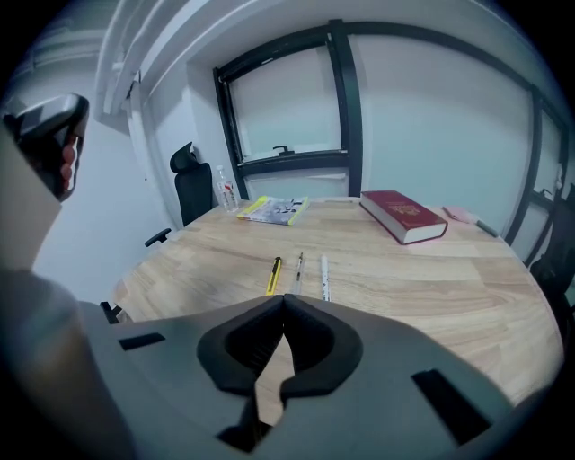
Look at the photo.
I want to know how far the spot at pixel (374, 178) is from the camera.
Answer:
It's 80.3 centimeters away.
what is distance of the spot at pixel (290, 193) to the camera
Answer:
Estimated at 110.5 centimeters.
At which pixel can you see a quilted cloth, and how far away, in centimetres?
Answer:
I don't see any quilted cloth in this image.
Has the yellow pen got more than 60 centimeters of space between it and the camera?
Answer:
Nope.
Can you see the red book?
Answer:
Yep.
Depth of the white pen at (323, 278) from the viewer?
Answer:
Somewhere near 25.0 centimeters.
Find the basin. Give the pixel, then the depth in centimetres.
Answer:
I can't spot any basin.
